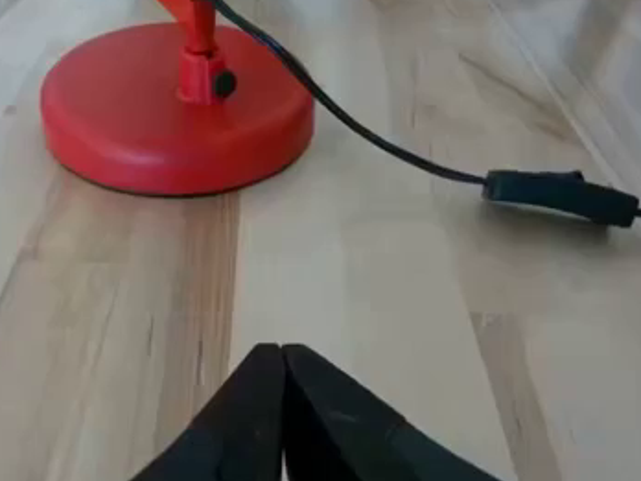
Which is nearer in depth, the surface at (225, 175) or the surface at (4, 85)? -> surface at (225, 175)
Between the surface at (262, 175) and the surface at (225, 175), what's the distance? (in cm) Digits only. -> 2.1
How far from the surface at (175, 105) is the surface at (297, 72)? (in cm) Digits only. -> 6.6
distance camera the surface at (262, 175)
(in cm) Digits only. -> 29.6
